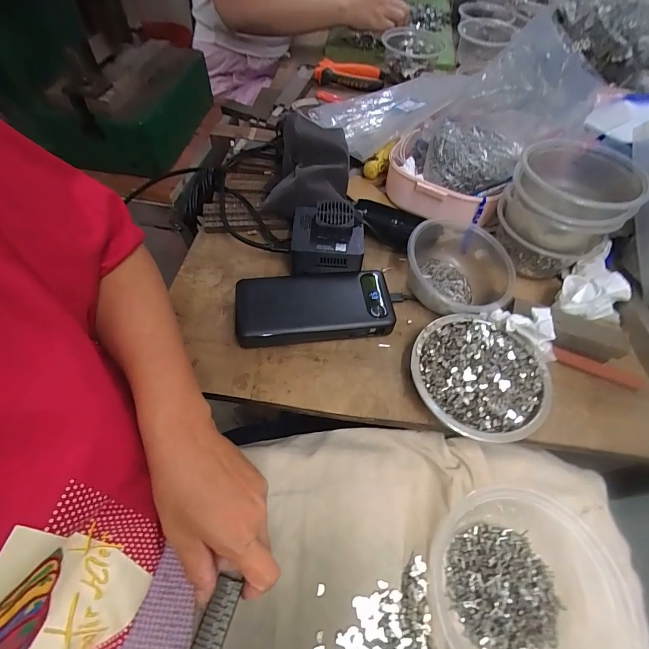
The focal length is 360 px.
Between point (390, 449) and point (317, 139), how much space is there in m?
0.38

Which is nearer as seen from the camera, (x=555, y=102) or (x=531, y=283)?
(x=531, y=283)

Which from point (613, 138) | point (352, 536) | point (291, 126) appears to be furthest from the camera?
point (291, 126)

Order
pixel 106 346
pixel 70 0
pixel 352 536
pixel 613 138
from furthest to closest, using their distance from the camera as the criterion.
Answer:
pixel 70 0, pixel 613 138, pixel 352 536, pixel 106 346

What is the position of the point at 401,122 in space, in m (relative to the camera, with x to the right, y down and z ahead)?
(0.109, -0.285, 0.512)

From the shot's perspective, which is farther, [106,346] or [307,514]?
[307,514]

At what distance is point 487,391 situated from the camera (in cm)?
31.8

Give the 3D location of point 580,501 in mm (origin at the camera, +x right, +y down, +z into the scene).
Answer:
(236, 163, 325)

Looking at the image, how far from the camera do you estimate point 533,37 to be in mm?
340

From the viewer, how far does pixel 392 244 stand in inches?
17.58

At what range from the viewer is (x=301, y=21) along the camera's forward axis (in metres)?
0.75

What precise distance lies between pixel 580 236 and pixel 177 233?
0.56m

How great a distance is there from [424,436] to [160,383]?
0.24 m

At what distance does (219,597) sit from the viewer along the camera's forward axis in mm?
259

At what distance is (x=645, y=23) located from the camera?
0.48 meters

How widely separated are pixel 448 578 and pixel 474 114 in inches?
18.93

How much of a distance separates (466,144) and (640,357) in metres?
0.30

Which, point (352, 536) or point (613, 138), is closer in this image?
point (352, 536)

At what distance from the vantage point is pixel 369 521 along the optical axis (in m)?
0.30

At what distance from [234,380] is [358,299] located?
5.75 inches

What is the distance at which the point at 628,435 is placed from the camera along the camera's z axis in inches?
12.90

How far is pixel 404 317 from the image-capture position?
0.38 metres

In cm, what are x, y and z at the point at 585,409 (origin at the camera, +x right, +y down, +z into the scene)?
(24.9, 8.2, 33.9)
